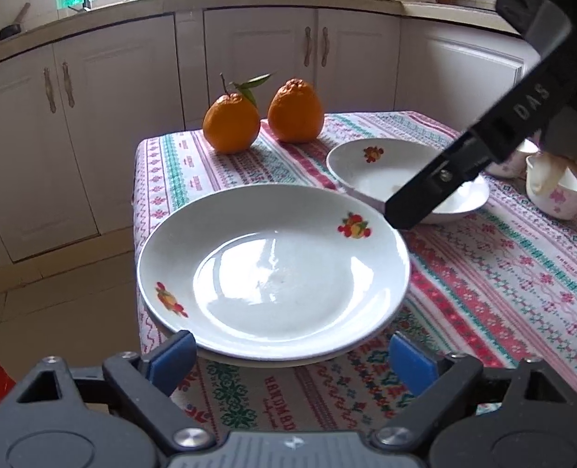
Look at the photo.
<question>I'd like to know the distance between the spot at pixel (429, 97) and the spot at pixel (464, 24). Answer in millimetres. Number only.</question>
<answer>328</answer>
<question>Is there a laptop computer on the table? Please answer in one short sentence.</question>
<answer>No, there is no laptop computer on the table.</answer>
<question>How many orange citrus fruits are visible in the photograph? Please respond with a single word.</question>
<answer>Two</answer>
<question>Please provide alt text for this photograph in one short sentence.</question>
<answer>A robotic gripper is positioned near white floral dishes and oranges on a table with a patterned covering.</answer>
